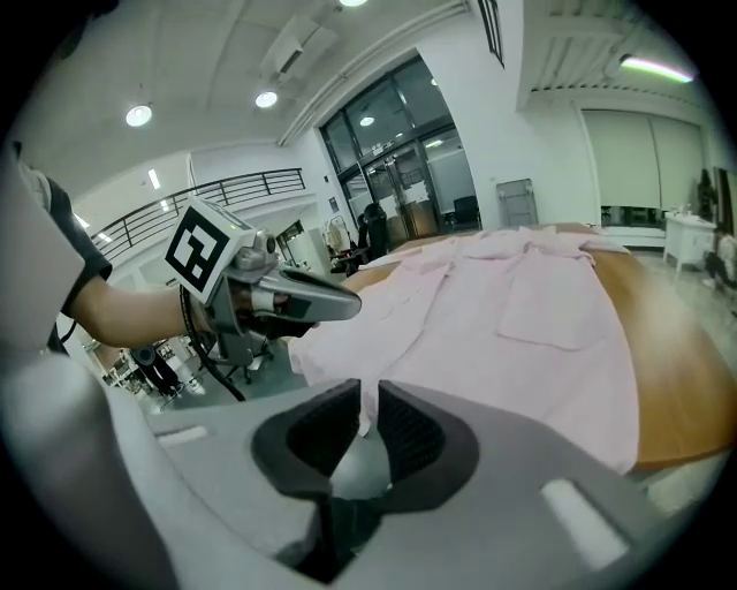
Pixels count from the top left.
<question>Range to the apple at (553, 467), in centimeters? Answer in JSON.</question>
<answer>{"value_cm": null}</answer>
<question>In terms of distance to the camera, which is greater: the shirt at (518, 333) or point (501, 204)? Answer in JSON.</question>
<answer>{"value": "point (501, 204)"}</answer>
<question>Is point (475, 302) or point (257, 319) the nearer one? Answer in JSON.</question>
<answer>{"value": "point (257, 319)"}</answer>
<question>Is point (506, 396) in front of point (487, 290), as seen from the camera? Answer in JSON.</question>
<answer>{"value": true}</answer>
